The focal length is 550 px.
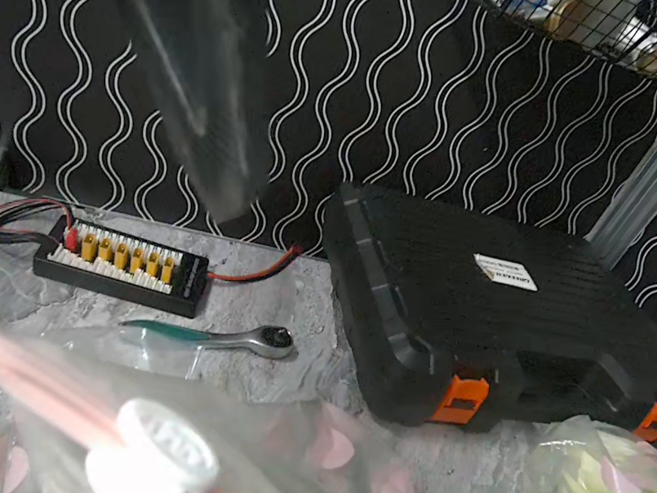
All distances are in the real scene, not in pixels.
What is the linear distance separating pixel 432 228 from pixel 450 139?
0.105 m

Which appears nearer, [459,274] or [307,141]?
[459,274]

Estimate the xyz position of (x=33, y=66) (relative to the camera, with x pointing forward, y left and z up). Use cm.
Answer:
(52.9, 27.4, 15.1)

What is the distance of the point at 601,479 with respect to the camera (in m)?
0.324

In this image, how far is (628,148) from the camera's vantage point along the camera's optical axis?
69.2 cm

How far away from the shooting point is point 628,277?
0.725 m

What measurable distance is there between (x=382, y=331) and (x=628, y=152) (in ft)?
1.437

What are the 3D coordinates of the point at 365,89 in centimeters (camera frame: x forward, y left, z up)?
(59.6, -3.7, 14.7)

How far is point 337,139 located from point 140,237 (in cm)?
23.7

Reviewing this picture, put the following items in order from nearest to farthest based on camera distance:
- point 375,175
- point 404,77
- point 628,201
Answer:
1. point 404,77
2. point 375,175
3. point 628,201

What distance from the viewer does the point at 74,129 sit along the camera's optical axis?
1.854ft

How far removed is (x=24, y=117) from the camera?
21.69 inches

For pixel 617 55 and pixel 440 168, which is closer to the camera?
pixel 617 55

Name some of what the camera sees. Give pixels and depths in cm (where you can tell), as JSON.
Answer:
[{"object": "white slider", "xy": [152, 474]}, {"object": "connector board", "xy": [122, 267], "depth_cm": 47.3}, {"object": "ratchet wrench", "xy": [210, 339], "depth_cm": 45.9}]

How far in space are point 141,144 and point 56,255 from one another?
16.8cm

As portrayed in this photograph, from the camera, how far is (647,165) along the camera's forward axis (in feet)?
2.301

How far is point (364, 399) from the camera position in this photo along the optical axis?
1.562ft

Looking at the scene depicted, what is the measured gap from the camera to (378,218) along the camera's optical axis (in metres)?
0.574
